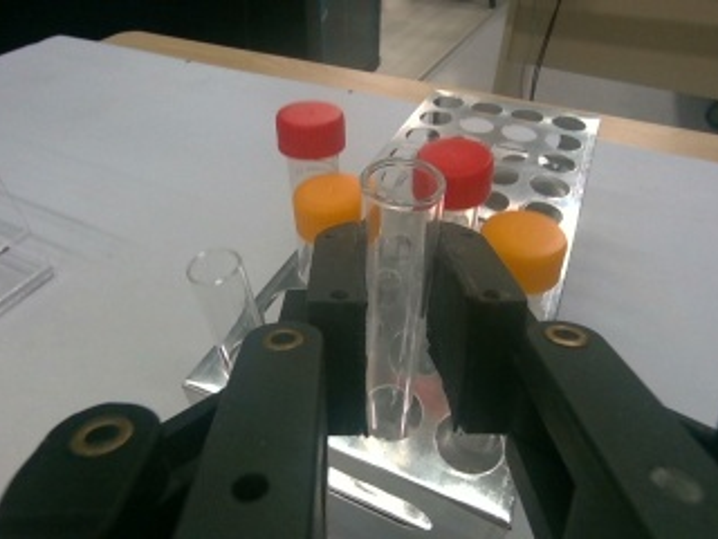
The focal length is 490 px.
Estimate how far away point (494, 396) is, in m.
0.081
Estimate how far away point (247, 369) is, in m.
0.067
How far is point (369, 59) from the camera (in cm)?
205.2
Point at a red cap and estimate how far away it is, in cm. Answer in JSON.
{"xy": [310, 120], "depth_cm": 14.5}
